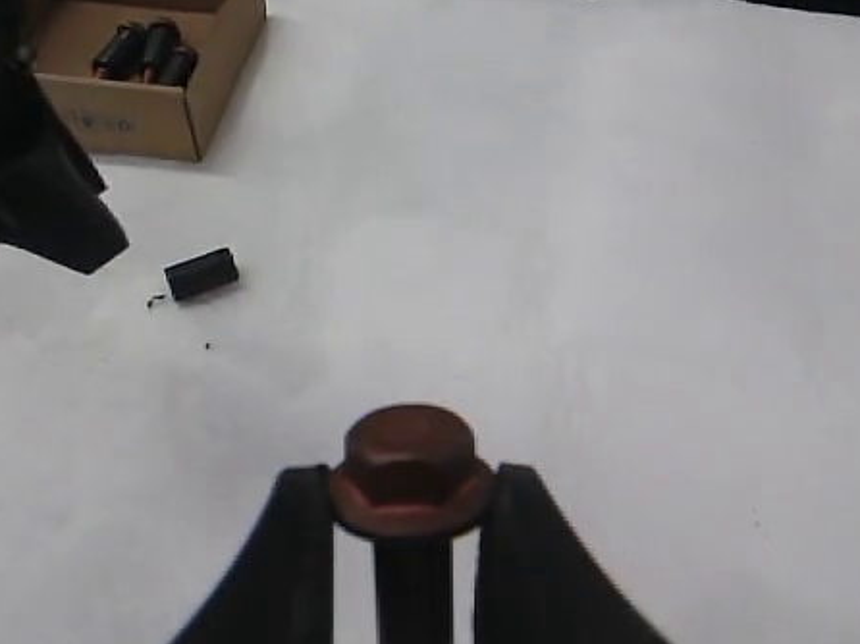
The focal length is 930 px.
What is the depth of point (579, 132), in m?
0.563
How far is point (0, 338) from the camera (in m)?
0.473
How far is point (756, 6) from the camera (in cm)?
64.0
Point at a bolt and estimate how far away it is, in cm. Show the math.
Position in the image: (411, 473)
Edge pixels: (332, 471), (492, 471)
Span in the image = 492 − 332 = 160 px
Real span ≈ 1.8 cm
Distance = focal length × real span / span in the image = 930 × 1.8 / 160 = 10.5 cm
